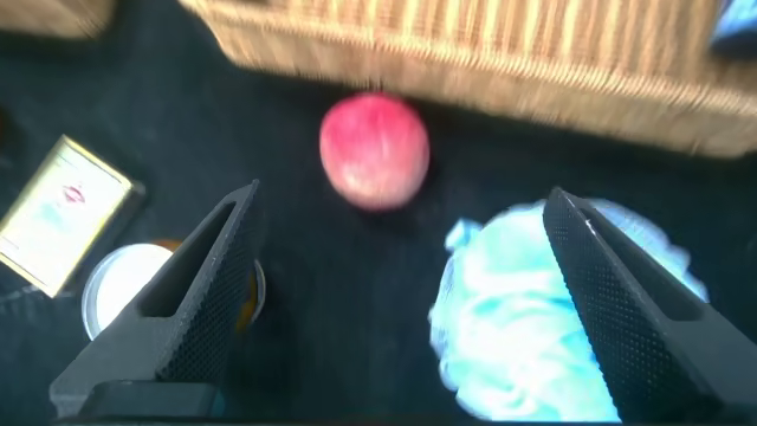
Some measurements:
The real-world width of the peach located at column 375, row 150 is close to 6.6 cm.
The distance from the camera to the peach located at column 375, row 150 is 21.3 cm.
